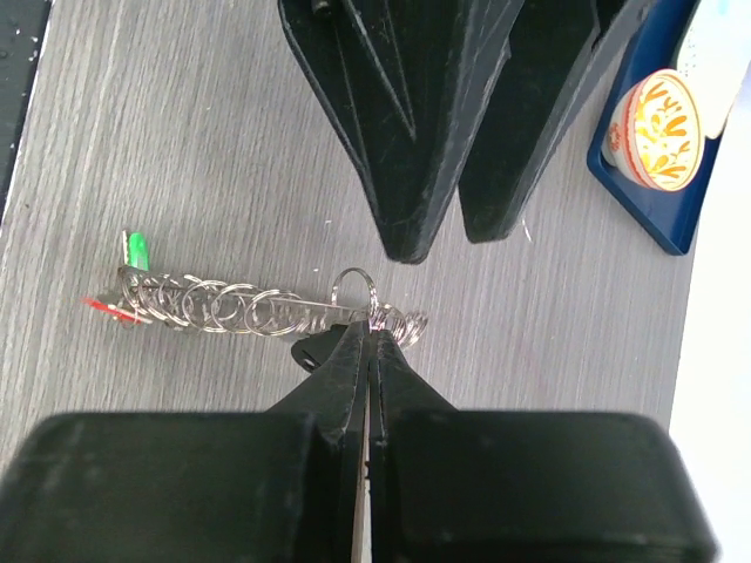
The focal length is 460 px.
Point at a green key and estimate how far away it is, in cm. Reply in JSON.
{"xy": [137, 249], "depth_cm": 25.4}
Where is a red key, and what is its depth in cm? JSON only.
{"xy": [103, 307], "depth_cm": 24.7}
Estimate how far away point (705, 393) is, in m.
0.584
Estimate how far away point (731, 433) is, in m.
0.555
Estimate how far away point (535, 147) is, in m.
0.134
